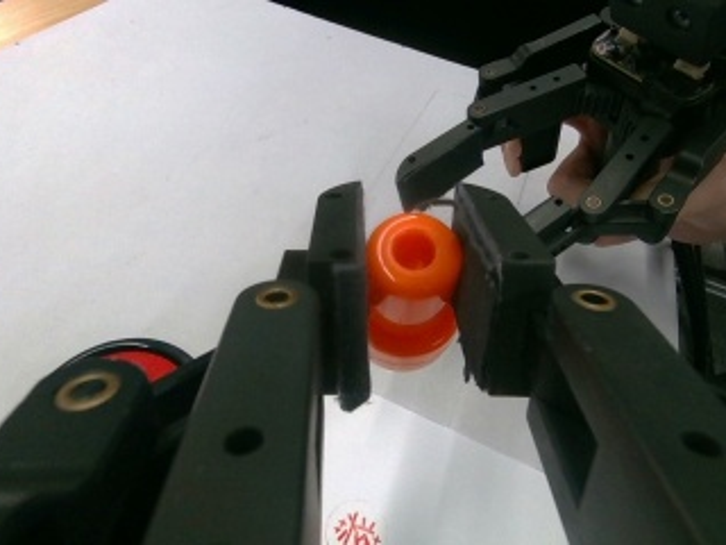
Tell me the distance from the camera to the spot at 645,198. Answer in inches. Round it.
7 inches
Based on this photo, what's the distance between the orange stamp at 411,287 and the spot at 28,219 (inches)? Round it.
10 inches
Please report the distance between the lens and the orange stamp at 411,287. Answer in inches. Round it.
4 inches
